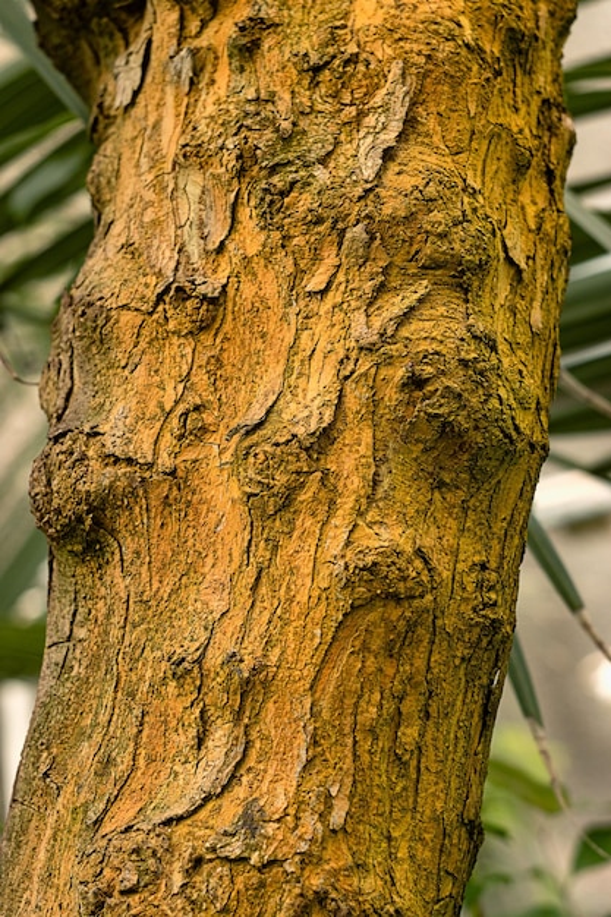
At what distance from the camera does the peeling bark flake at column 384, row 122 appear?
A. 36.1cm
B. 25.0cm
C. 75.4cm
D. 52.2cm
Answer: C.
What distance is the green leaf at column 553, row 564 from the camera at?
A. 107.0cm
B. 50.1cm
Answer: A.
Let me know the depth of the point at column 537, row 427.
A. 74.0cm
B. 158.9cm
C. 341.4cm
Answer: A.
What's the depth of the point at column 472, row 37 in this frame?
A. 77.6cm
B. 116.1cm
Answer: A.
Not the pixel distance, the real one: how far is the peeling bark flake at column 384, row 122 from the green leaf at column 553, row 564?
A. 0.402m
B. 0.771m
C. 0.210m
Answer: A.
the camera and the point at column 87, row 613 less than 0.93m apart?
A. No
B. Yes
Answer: B.
